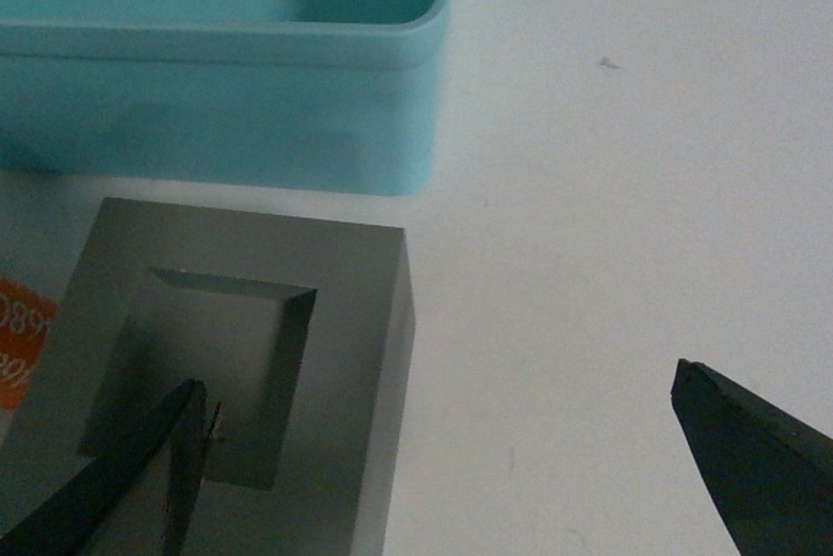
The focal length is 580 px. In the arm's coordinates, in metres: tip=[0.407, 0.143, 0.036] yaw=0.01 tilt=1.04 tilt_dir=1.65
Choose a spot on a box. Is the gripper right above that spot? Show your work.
Box: pixel (234, 41)
Where the gripper would land: (427, 482)
Gap right in the picture ≈ -0.049 m
Gap up in the picture ≈ 0.103 m
Picture right, in the arm's axes = (cos(yaw), sin(yaw)) = (cos(0.01), sin(0.01)) = (1.000, 0.010)
Picture up, in the arm's axes = (-sin(yaw), cos(yaw)) = (-0.010, 1.000)
Move = gap right × picture right + gap up × picture up = -0.049 × (1.000, 0.010) + 0.103 × (-0.010, 1.000) = (-0.050, 0.103) m
Target = tip + move = (0.407, 0.143) + (-0.050, 0.103) = (0.357, 0.246) m
Length of the move = √((-0.050)² + 0.103²) = 0.114 m
Lined up (within 0.02 m)? 0.114 ≥ 0.02, so no
